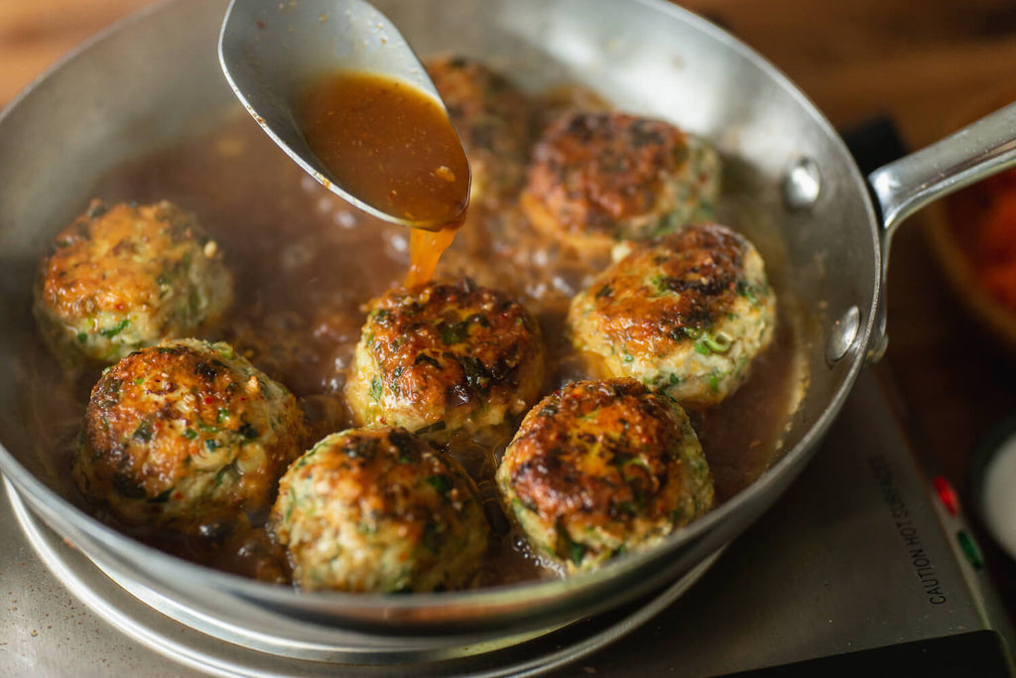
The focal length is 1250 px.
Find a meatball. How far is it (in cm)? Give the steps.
Pixel: (187, 439)
Endpoints: (75, 450), (303, 429)
Span in the image = √((303 - 75)² + (450 - 429)²) = 229 px
Physical span ≈ 5.3 cm
Depth = focal length × physical span / span in the image = 1250 × 5.3 / 229 = 28.9 cm
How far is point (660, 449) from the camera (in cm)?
28.1
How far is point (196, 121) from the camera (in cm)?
39.5
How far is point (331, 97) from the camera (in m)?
0.339
